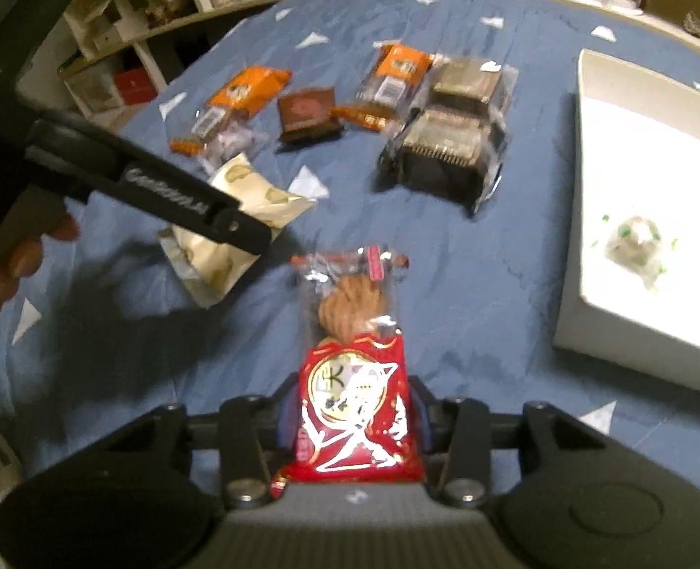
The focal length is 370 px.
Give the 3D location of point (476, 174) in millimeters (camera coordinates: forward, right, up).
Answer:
(221, 81, 71)

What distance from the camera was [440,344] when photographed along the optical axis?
0.196 m

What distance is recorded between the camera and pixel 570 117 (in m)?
0.268

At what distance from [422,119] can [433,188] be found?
55 mm

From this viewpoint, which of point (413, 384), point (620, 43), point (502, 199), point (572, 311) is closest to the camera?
point (413, 384)

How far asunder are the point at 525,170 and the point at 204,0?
0.852m

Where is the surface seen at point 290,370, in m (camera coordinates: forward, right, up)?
(0.203, -0.034, -0.049)

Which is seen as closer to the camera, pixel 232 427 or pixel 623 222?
pixel 232 427

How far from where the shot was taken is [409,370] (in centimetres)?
19.1

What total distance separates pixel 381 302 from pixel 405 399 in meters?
0.043

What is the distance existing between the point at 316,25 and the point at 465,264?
409mm

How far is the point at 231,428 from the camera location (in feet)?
0.259

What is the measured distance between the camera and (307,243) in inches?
9.66

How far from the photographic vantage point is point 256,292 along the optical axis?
0.761 ft

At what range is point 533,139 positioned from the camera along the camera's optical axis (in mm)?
264

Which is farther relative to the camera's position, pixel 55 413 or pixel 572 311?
pixel 55 413

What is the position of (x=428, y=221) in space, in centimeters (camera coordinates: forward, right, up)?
(24.0, 5.2, 4.2)

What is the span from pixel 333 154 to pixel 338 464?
241 mm

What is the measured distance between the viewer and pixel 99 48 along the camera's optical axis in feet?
2.792

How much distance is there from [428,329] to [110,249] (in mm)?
270

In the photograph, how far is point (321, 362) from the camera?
0.131m

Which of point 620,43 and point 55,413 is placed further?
point 620,43

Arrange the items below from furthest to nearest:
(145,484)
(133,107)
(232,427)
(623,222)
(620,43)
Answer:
(133,107) > (620,43) > (623,222) > (232,427) > (145,484)
